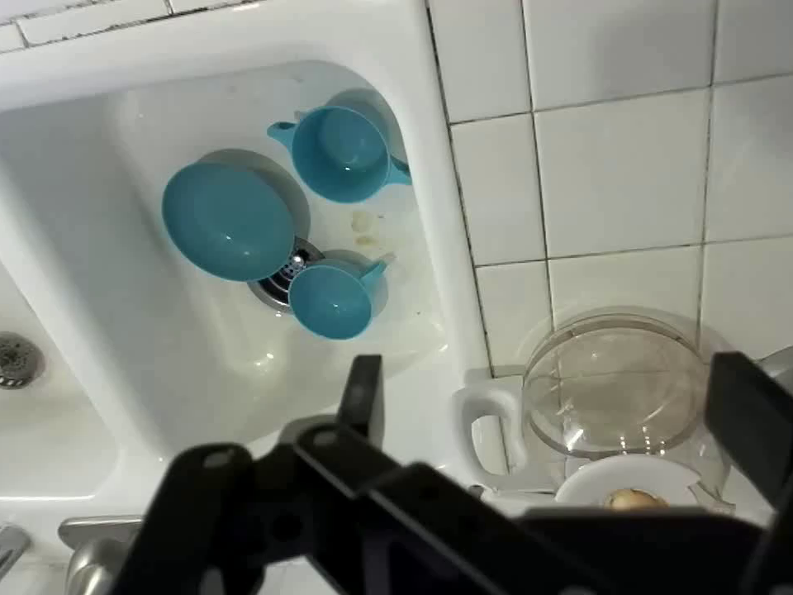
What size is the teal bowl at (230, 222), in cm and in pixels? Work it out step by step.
Physical size: about 14.3 cm
Opposite edges: (186, 167), (269, 274)
Size in pixels = sqrt((269 - 186)^2 + (274 - 167)^2) = 135 px
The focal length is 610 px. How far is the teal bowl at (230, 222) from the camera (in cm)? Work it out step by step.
Depth = focal length * physical size / size in pixels = 610 * 14.3 / 135 = 64.6 cm
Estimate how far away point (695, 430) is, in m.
0.420
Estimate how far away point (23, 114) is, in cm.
50.9
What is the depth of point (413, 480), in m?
0.095
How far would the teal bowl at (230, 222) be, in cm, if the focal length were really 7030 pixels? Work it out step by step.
Depth = focal length * physical size / size in pixels = 7030 * 14.3 / 135 = 744.7 cm
